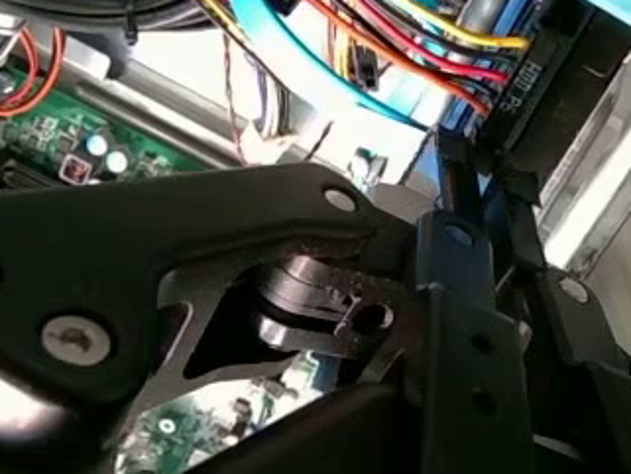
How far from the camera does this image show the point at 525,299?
12.5cm

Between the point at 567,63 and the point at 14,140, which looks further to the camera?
the point at 14,140

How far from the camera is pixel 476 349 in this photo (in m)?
0.092

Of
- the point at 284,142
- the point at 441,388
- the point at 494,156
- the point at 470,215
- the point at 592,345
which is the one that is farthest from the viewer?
the point at 284,142

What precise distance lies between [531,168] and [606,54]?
0.028 meters

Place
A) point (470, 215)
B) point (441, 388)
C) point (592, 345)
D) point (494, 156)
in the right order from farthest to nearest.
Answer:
point (494, 156), point (470, 215), point (592, 345), point (441, 388)

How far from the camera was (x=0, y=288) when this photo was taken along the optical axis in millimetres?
74

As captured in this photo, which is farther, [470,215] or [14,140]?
[14,140]

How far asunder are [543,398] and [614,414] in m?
0.018

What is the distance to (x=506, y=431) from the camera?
0.079 meters

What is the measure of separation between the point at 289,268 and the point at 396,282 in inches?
0.63

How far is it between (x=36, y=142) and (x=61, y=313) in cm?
27.3

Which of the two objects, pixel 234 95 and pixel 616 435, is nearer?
pixel 616 435

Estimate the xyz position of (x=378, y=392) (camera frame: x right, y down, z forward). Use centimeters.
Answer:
(0.7, 1.8, 8.9)

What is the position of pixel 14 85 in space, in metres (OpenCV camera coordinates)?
(-0.117, -0.060, 0.326)

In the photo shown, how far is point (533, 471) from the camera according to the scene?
0.075 meters

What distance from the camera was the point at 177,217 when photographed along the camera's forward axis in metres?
0.094

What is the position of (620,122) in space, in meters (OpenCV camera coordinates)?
(0.064, -0.024, 0.157)

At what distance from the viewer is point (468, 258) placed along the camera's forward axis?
12.1cm

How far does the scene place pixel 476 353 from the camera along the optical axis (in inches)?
3.52

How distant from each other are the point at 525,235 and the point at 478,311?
0.044 meters

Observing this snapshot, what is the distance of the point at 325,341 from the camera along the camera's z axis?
113mm
